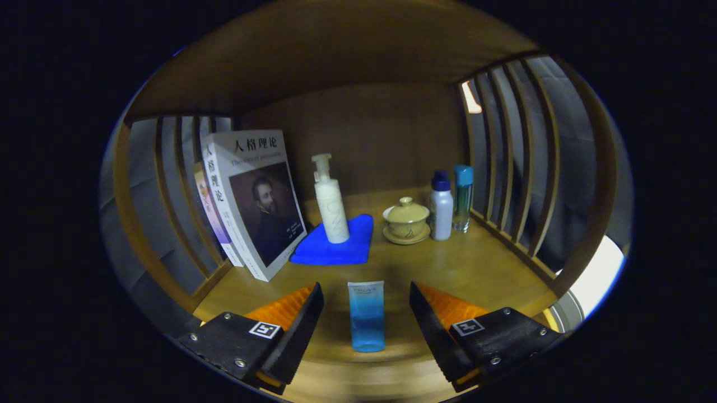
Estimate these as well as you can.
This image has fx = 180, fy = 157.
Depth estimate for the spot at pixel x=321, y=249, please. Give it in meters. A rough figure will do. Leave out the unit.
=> 0.30
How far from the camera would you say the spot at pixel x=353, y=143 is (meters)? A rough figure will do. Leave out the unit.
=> 0.37
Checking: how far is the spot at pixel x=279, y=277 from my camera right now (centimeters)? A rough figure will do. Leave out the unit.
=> 26
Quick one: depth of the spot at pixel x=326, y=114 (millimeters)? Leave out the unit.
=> 339
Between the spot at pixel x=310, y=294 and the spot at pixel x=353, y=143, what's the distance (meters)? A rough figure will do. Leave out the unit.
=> 0.34
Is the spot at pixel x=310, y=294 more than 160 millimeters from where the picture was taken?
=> no
